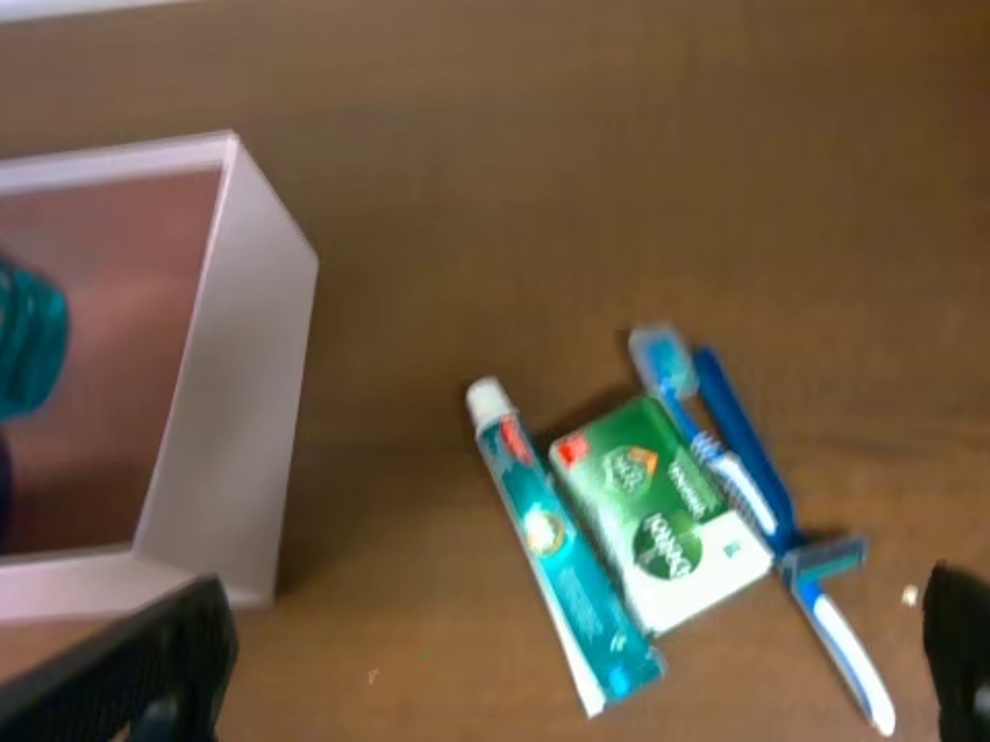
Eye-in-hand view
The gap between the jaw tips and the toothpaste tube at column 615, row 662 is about 7.2 inches.
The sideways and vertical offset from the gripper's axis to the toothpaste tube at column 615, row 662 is 0.9 inches to the right and 5.5 inches down.
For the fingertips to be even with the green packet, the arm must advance 5.2 inches.
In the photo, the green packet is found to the right of the gripper.
